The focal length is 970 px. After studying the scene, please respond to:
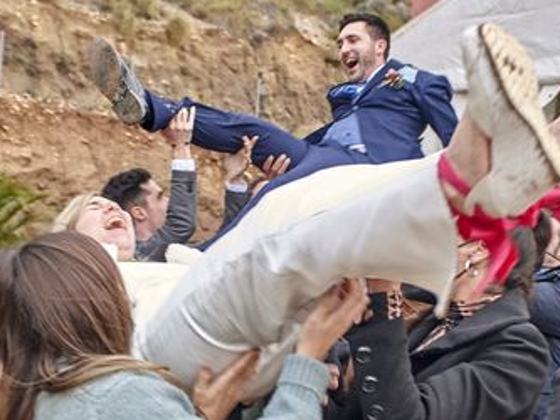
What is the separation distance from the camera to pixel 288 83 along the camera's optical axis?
20343 mm

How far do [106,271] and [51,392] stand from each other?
24 cm

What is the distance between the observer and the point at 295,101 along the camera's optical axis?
20276 millimetres

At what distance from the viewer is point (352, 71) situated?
379 centimetres

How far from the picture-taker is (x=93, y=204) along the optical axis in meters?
2.74

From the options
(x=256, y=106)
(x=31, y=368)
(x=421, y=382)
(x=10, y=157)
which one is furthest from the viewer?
(x=256, y=106)

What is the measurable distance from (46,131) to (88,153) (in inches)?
29.3

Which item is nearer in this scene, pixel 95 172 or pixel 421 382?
pixel 421 382

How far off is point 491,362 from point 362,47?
1.81 m

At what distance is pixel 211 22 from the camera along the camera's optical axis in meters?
20.5

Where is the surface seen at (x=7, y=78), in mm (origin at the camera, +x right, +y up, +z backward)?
(-4680, 2256, -17173)

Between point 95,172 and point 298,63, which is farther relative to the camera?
point 298,63

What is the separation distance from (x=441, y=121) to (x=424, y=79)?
0.17 m

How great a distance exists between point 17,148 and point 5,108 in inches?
29.3

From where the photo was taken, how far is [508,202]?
1.44 metres

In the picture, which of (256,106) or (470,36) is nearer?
(470,36)

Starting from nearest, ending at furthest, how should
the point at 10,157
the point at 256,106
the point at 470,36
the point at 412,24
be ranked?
the point at 470,36 < the point at 412,24 < the point at 10,157 < the point at 256,106

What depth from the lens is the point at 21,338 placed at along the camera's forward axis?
1720 mm

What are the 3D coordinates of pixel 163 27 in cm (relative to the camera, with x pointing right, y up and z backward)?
(-226, 356, -1941)

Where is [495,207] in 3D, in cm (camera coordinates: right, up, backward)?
(33, 0, -146)

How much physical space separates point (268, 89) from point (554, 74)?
15268 mm

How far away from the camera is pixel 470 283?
2233 millimetres

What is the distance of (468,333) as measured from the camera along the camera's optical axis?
225 centimetres
